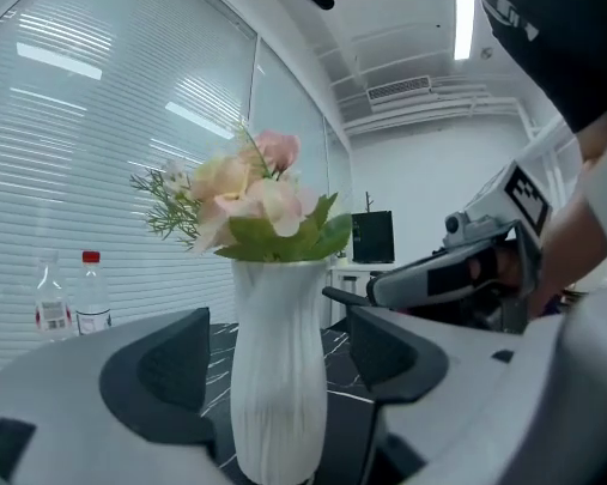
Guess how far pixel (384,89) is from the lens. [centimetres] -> 204.2
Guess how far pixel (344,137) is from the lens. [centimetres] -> 236.2
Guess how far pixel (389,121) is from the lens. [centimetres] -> 215.2
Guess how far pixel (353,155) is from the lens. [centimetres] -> 261.8
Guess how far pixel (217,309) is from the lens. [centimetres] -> 62.7
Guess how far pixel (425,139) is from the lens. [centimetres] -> 218.8
